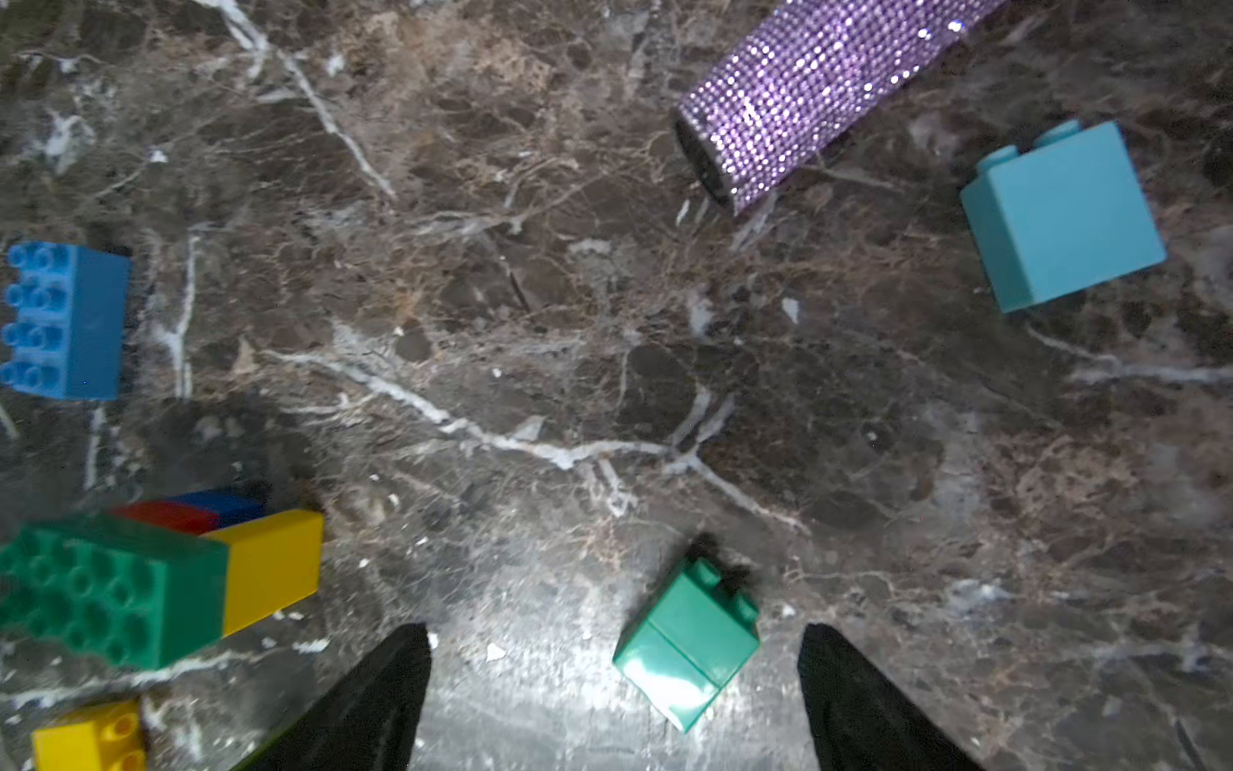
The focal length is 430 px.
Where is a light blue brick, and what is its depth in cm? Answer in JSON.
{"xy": [1061, 214], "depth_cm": 12.2}
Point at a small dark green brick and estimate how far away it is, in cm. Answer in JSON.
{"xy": [686, 642], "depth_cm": 14.2}
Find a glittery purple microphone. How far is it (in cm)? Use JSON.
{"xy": [819, 86], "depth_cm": 11.6}
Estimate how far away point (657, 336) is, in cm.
15.8
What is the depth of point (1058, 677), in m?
0.134
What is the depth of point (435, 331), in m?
0.176
